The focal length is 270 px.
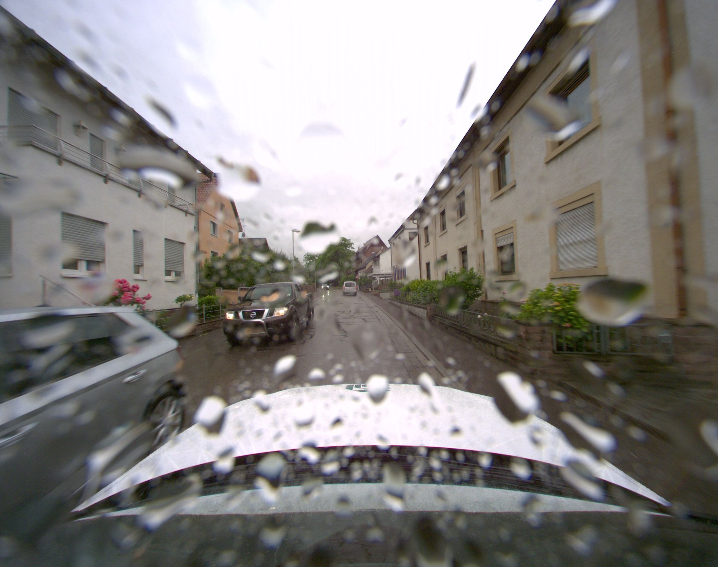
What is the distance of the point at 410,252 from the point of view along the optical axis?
26.8m

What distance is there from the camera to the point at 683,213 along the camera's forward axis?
11.8 feet

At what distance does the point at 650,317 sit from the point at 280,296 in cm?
775

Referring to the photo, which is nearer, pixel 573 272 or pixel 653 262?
pixel 653 262

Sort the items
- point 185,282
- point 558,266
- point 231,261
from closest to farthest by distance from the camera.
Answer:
point 558,266, point 185,282, point 231,261

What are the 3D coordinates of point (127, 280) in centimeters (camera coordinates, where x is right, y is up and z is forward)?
(-602, 2, 683)

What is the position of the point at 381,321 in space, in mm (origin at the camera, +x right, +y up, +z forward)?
(704, -1594, 10860)

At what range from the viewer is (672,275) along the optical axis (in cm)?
368

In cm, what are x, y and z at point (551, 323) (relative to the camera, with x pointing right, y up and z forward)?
(280, -61, 402)

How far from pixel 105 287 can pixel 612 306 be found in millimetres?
11529

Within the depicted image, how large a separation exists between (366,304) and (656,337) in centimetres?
1666

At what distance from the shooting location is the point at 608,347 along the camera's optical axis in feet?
15.1

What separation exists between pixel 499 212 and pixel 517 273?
2.16 m

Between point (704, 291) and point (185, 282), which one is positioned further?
point (185, 282)

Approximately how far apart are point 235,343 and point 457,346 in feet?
17.7

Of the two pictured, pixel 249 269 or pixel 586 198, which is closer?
pixel 586 198

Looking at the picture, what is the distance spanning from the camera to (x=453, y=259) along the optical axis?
1297cm

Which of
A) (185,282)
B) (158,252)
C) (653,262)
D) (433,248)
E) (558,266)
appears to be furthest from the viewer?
(433,248)

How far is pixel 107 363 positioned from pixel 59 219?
678cm

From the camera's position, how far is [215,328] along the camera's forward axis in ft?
21.5

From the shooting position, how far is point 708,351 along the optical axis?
338cm

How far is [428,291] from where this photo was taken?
1163cm

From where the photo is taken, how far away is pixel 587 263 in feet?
17.2
